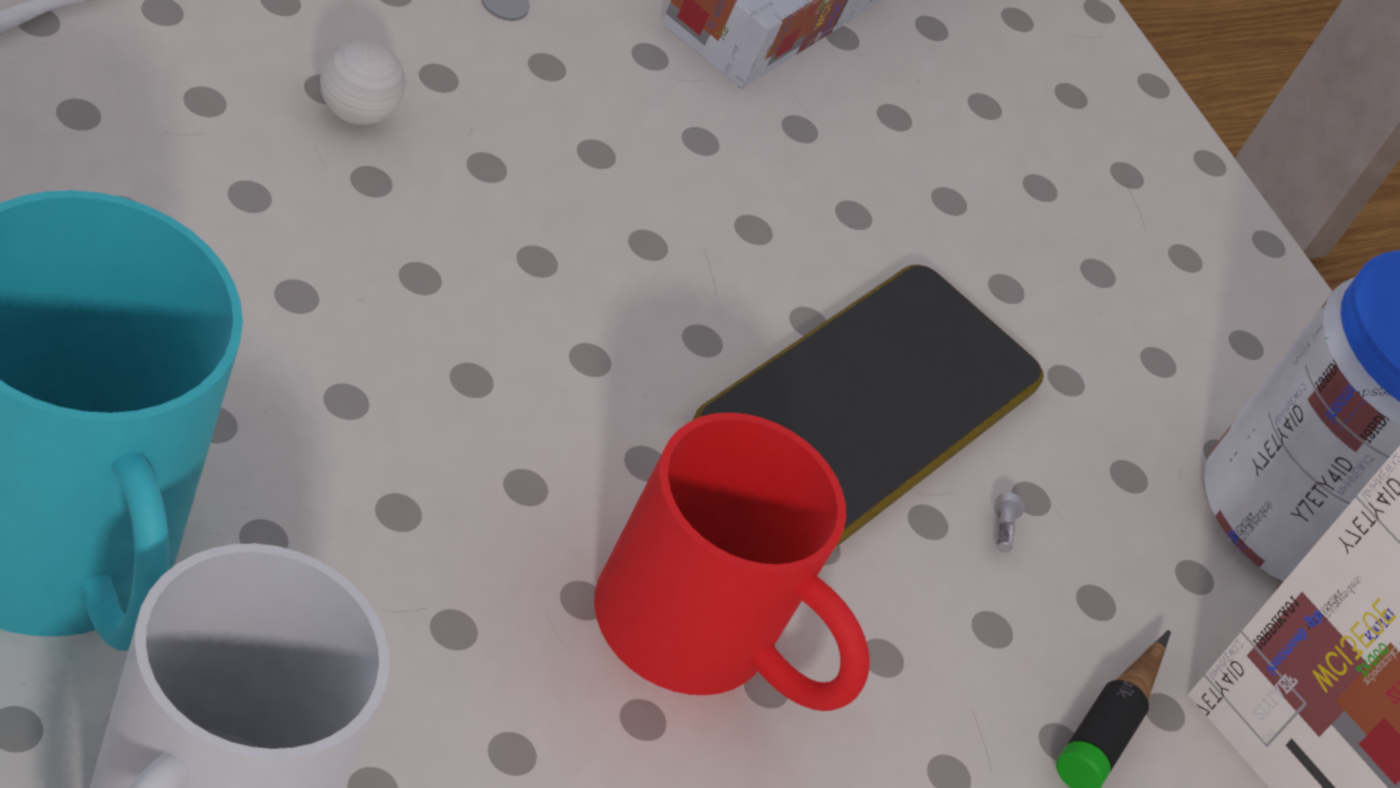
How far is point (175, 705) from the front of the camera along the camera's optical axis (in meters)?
0.78

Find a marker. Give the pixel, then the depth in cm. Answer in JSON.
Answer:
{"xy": [1111, 722], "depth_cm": 90.7}

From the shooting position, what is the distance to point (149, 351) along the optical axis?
82.6 centimetres

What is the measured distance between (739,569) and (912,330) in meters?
0.23

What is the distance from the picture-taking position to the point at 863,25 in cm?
115.0

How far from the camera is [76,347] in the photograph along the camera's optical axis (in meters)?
0.83

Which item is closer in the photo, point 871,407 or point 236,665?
point 236,665

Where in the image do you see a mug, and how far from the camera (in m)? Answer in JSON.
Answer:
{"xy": [715, 596], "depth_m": 0.834}

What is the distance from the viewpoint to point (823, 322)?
1008 millimetres

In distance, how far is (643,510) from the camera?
33.32 inches

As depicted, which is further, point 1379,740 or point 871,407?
point 871,407

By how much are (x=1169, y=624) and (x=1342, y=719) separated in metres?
0.09

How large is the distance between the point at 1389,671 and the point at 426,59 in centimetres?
45.6

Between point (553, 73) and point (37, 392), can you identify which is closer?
point (37, 392)

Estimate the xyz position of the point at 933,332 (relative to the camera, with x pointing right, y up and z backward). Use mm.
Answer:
(95, 25, -1022)

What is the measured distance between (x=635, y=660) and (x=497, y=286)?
0.18 meters

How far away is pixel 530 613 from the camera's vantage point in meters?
0.88

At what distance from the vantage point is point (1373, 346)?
0.93m

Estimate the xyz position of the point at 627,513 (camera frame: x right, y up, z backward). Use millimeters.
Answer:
(-27, -44, -920)
